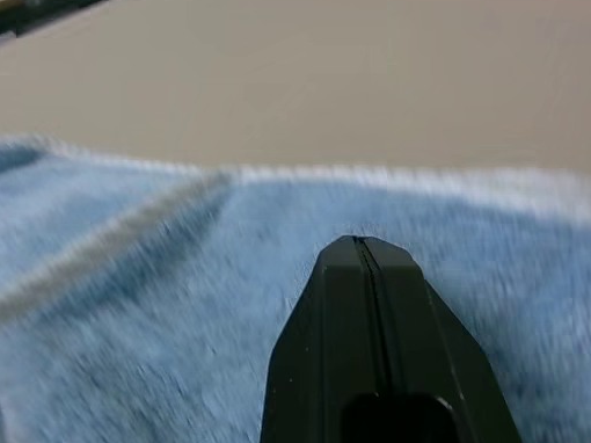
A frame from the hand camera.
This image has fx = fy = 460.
does the camera sit more than 21 centimetres from pixel 159,324
Answer yes or no.
Answer: no
Please tell me the depth of pixel 472,317 as seen from the camera. (Unit: centimetres)
Answer: 9.2
Could you estimate how far pixel 569,302 is from the camera? (Unit: centimetres)
Answer: 8.6
